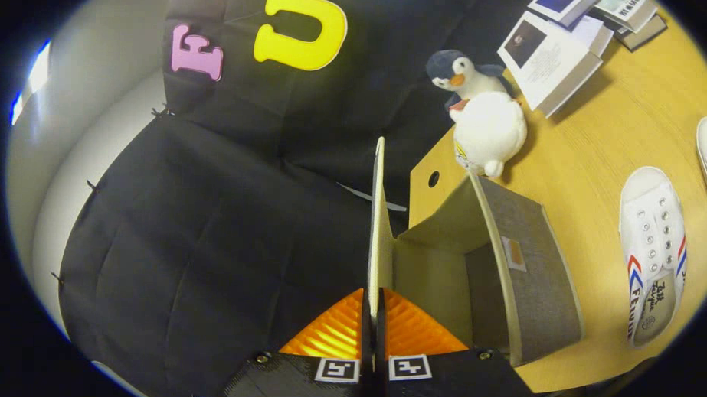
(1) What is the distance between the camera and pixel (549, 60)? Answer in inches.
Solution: 10.3
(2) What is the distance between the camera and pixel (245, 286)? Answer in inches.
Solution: 31.5
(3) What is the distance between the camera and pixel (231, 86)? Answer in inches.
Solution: 34.0
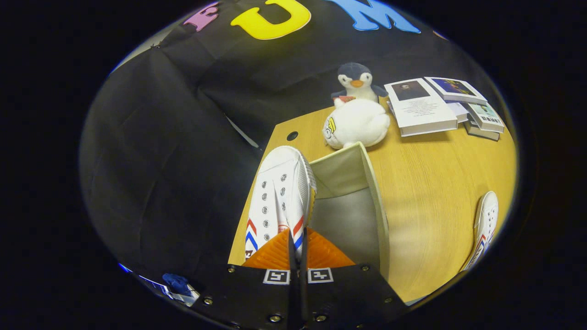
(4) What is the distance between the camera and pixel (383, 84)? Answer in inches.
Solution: 18.8
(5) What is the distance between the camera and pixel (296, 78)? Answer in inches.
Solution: 22.6
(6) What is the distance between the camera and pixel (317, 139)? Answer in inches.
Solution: 21.6
